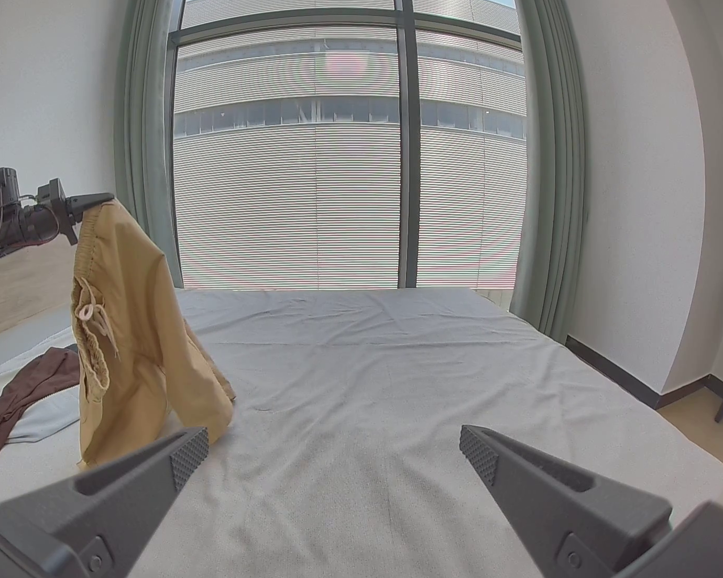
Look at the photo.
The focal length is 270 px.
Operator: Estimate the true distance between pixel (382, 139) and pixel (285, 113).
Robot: 0.58 metres
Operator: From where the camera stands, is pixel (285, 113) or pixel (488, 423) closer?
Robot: Pixel (488, 423)
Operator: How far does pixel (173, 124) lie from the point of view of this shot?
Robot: 1.28 metres
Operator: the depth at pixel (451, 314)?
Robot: 1.10 metres
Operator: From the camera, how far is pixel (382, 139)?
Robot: 1.47 metres
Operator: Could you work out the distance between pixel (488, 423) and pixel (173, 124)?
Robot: 2.06 metres
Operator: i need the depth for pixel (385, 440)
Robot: 0.45 metres
